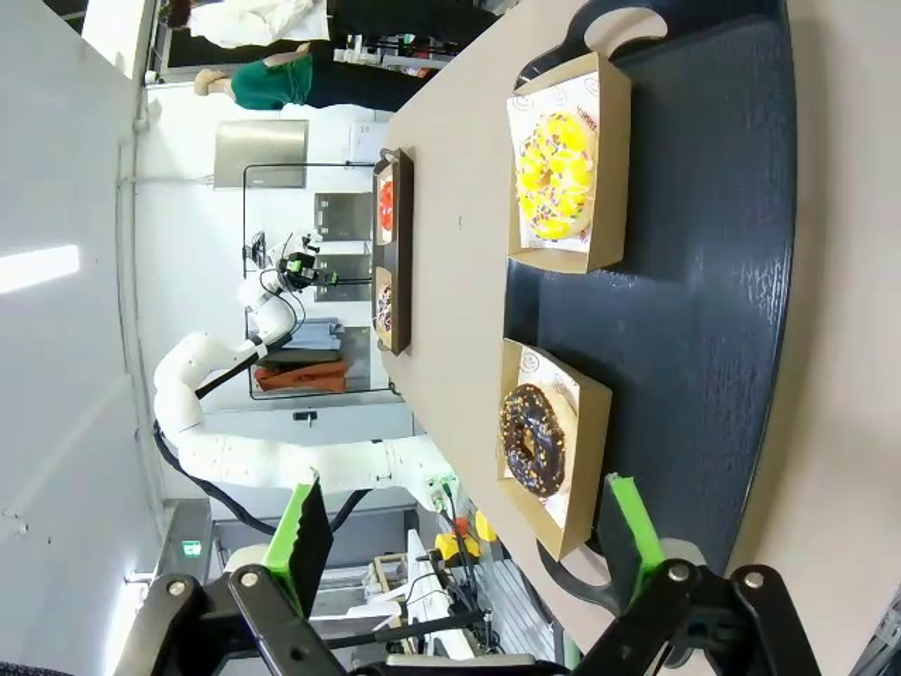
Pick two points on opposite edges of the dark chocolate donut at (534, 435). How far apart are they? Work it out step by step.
Physical span ≈ 9.0 cm
Edges: (528, 384), (538, 496)
Span in pixels = √((538 − 528)² + (496 − 384)²) = 112 px
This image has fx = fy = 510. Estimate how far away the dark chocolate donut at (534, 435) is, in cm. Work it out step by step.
Depth = focal length × physical span ÷ span in pixels = 510 × 9.0 ÷ 112 = 41.0 cm
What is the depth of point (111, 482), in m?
3.079
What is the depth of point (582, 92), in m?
0.294
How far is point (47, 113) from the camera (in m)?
2.043
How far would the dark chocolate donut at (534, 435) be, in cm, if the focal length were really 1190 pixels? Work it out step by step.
Depth = focal length × physical span ÷ span in pixels = 1190 × 9.0 ÷ 112 = 95.6 cm
